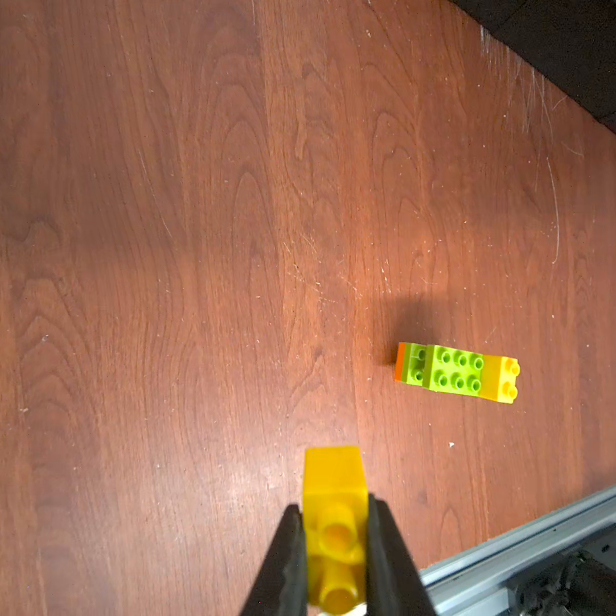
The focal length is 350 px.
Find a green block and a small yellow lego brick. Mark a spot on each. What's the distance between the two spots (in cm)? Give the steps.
Green block: at (453, 368), depth ≈ 27.4 cm
Small yellow lego brick: at (500, 370), depth ≈ 26.7 cm
Difference in the image plane ≈ 3.5 cm
Depth difference = 27.4 − 26.7 = 0.7 cm
Straight-line distance = √(difference in the image plane² + depth difference²) = √(3.5² + 0.7²) = 3.6 cm
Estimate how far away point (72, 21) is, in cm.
23.2
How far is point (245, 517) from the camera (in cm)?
27.2
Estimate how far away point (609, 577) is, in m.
0.368
